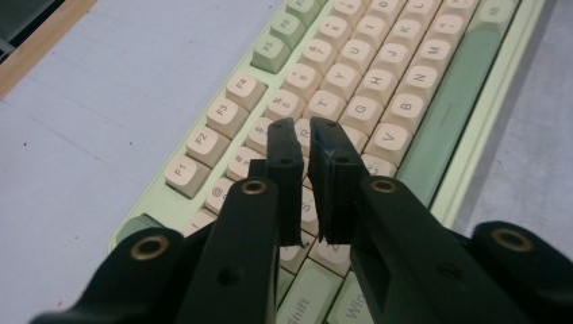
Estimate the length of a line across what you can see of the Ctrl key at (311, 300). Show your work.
Physical span ≈ 1.6 cm
Edge pixels: (291, 290), (328, 308)
Apparent span = √((328 - 291)² + (308 - 290)²) = 41 px
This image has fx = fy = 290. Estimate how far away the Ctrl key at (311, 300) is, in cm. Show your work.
Distance = focal length × physical span / apparent span = 290 × 1.6 / 41 = 11.3 cm
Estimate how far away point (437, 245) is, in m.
0.057
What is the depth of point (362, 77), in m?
0.158
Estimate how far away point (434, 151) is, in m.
0.131
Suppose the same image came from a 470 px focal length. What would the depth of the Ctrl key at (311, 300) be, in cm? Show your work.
Distance = focal length × physical span / apparent span = 470 × 1.6 / 41 = 18.3 cm
